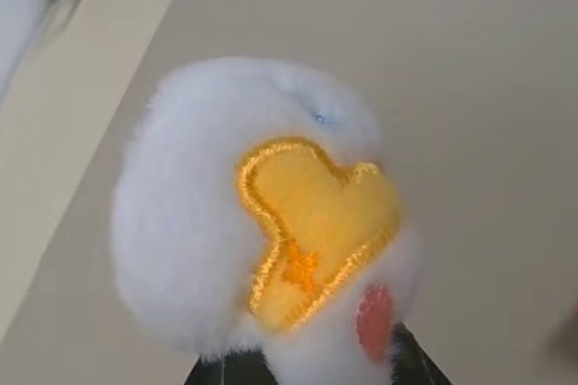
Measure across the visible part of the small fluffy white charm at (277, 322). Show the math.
Physical size ≈ 3.3 cm
Opposite edges: (120, 294), (390, 342)
Size in the image = sqrt((390 - 120)^2 + (342 - 294)^2) = 274 px
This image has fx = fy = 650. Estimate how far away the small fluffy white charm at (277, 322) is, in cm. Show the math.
Distance = focal length * physical size / size in the image = 650 * 3.3 / 274 = 7.8 cm
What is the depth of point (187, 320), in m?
0.077
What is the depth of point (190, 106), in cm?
8.1
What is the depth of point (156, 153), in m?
0.080
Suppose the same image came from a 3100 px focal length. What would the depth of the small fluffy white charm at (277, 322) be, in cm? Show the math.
Distance = focal length * physical size / size in the image = 3100 * 3.3 / 274 = 37.3 cm
